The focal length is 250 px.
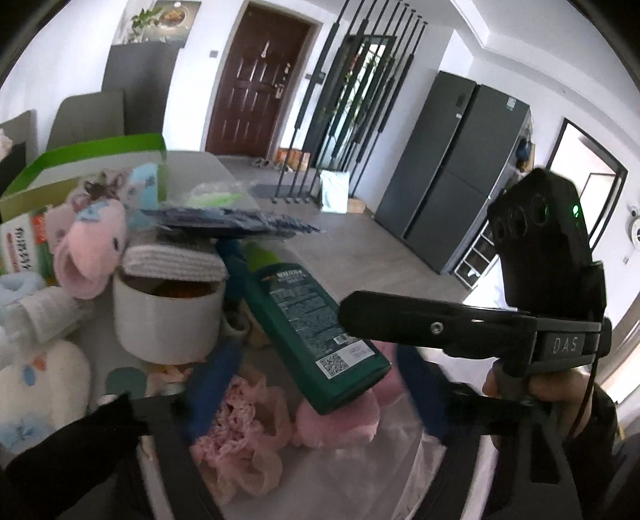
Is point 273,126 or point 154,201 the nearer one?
point 154,201

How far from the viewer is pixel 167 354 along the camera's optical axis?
0.401 feet

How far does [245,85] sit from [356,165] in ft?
5.537

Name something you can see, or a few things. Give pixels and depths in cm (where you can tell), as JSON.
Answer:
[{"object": "green box", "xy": [99, 153]}, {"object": "green bottle", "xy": [307, 324], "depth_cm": 15.0}, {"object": "white tub", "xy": [168, 316], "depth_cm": 11.7}]

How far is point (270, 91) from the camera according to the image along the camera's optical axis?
2.448 metres

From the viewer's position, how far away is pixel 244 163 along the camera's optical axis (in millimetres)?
2698

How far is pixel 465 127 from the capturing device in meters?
1.482

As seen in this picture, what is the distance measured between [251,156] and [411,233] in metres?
2.293

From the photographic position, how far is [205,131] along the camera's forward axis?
7.517 feet

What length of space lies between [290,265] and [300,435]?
0.125 metres

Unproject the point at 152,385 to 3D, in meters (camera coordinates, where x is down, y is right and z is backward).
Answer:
(0.067, -0.096, -0.108)

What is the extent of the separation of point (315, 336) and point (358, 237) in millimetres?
1951

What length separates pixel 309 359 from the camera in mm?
131

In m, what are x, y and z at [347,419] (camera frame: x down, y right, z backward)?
(0.083, 0.016, -0.119)

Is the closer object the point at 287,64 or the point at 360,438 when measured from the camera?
the point at 360,438

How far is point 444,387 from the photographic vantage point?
71 millimetres

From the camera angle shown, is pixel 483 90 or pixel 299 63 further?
pixel 299 63

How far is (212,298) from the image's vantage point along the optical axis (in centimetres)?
14.2
